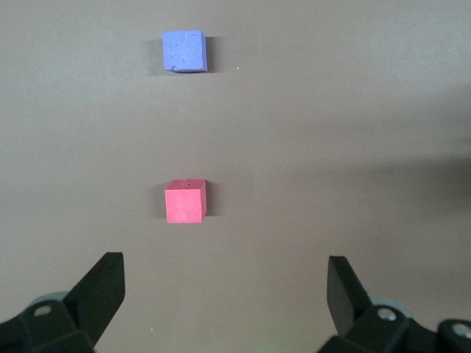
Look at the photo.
1. Relative to the small matte pinkish-red cube near (186, 207), is the gripper on the right?
yes
2. which way do i move the gripper sideways to get away from the small matte purple-blue cube near (185, 46)?
right
3. In image coordinates, must the small matte purple-blue cube near (185, 46) move up or down to reach the small matte pinkish-red cube near (186, 207)?
down
